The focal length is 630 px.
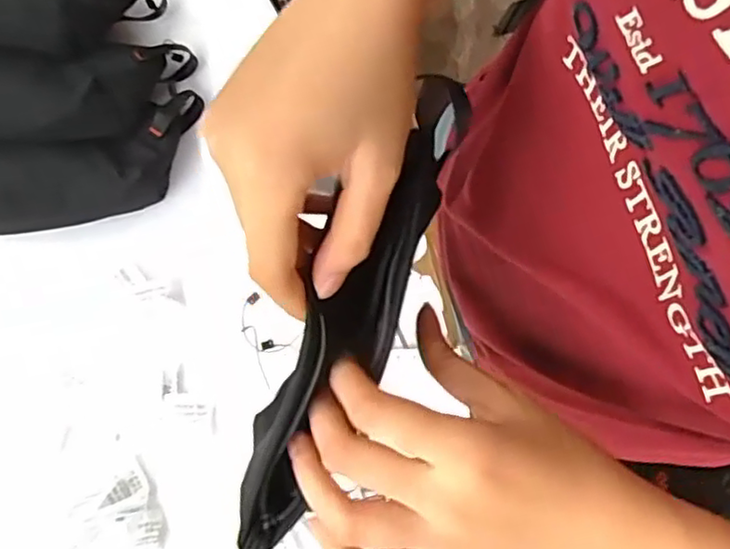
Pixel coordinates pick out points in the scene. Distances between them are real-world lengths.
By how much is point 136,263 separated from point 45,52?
19.0cm

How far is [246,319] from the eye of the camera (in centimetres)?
53.3

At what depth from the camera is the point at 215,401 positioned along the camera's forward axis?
52.5 centimetres

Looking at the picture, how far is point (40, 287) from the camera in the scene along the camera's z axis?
544 millimetres

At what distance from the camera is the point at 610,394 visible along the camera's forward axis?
0.31 m

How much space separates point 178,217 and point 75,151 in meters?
0.10

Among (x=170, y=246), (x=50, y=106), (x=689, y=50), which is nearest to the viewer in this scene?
(x=689, y=50)

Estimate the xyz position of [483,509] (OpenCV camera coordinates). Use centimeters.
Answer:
(4.4, 8.6, 23.7)

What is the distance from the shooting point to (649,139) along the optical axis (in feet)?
0.69

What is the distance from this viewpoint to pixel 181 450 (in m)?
0.52

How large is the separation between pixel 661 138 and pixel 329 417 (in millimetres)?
161

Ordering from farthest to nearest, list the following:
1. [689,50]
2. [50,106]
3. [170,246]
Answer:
[170,246]
[50,106]
[689,50]

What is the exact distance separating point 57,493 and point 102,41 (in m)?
0.38

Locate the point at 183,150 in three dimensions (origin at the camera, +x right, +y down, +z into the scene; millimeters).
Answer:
(-160, -109, 552)

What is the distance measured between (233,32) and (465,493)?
46.2 centimetres

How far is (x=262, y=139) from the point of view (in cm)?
20.9

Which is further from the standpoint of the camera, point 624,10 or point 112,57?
point 112,57

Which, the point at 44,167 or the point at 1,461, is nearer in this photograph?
the point at 44,167

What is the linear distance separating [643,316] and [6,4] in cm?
52.0

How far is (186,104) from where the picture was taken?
53.3cm

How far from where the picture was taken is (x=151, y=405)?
52.6cm

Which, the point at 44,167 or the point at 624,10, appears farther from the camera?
the point at 44,167

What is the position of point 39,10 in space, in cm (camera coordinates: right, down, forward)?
(-25.9, -21.0, 49.6)
